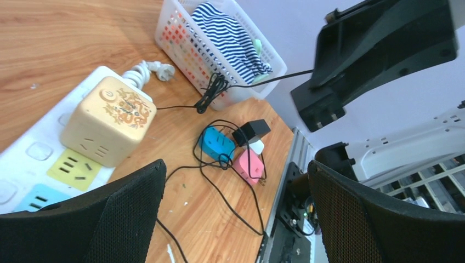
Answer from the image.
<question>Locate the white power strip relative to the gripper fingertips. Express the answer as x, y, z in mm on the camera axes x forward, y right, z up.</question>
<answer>(32, -159, -25)</answer>
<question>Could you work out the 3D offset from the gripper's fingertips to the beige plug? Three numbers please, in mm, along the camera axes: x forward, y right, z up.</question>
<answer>(51, -104, 35)</answer>
